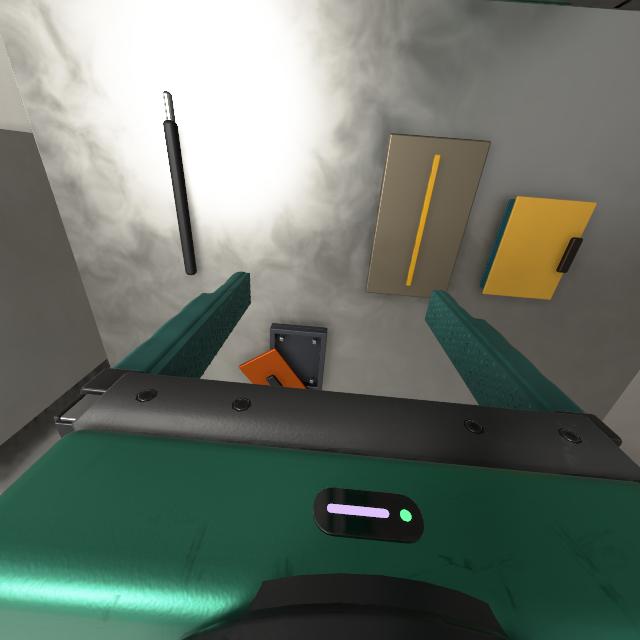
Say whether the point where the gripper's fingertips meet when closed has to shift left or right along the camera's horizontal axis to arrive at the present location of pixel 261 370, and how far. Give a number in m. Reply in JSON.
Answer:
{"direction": "left", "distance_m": 0.121}

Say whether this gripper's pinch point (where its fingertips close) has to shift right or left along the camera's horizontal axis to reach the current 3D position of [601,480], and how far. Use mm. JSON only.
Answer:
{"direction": "right", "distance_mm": 46}

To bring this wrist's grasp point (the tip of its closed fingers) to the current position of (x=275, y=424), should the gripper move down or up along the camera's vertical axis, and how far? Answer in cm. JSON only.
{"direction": "down", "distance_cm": 4.1}

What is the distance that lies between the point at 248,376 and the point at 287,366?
7.9 cm

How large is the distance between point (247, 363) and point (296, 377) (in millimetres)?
93

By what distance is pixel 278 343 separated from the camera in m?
0.521

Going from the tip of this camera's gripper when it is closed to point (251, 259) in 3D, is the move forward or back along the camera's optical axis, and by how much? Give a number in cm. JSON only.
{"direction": "forward", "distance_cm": 25.2}

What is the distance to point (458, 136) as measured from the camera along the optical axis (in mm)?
370

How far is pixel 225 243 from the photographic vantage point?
0.450 m

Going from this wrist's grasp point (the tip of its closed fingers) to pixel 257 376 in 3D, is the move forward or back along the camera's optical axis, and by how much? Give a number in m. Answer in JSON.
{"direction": "forward", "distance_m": 0.324}

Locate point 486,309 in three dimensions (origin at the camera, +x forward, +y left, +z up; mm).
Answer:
(479, -278, 18)

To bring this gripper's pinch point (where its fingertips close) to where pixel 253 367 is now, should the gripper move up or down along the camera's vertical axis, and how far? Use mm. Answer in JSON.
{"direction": "down", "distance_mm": 104}

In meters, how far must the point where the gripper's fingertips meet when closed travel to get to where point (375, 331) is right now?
0.315

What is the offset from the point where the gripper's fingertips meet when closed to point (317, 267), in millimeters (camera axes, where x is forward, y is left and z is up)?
(253, 18, 68)

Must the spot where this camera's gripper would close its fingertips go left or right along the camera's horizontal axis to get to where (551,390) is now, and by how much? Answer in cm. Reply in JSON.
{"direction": "right", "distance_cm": 7.1}

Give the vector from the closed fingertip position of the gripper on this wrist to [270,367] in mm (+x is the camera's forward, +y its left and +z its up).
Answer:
(313, 104, -103)

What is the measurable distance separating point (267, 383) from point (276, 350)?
7.7 cm

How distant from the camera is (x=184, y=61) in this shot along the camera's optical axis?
34.9cm

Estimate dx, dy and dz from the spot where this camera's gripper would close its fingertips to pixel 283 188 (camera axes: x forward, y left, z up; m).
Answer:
(0.202, 0.066, 0.171)

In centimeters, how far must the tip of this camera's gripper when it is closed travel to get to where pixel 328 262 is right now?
25.9
